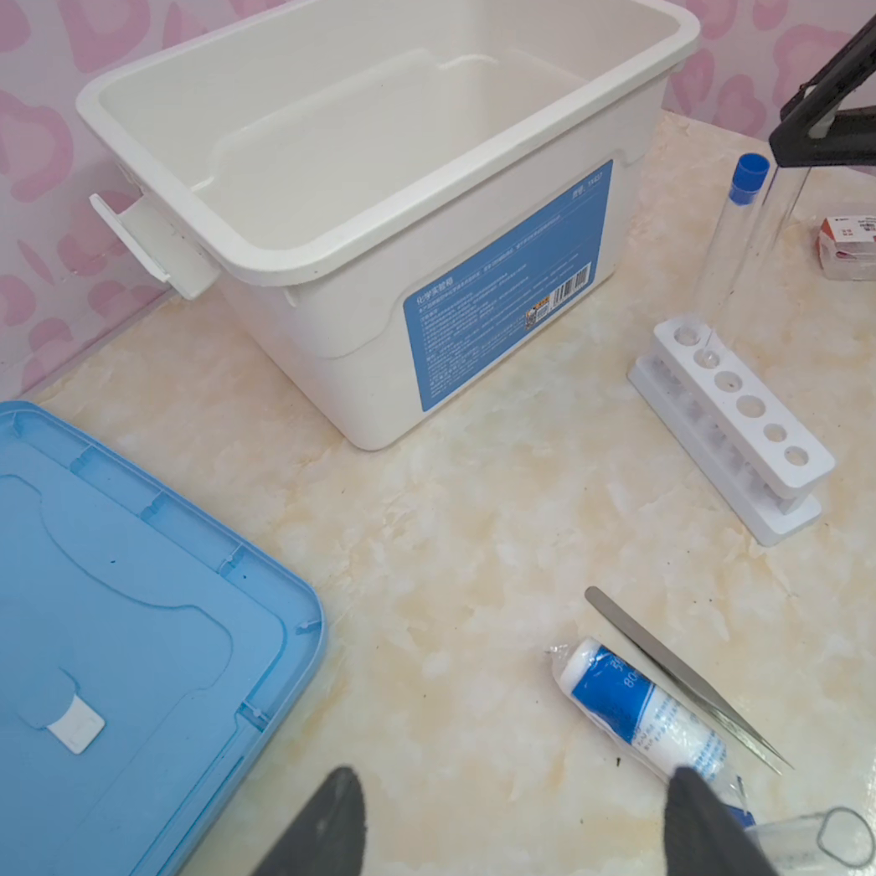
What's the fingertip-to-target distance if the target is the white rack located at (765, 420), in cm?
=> about 30.8 centimetres
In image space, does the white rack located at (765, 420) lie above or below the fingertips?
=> above
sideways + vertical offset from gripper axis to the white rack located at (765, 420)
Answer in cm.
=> right 16.2 centimetres and down 3.8 centimetres
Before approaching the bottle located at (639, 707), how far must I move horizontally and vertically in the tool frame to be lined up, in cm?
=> right 6.8 centimetres and down 13.4 centimetres
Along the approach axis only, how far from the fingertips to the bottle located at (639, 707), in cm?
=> about 14.0 centimetres
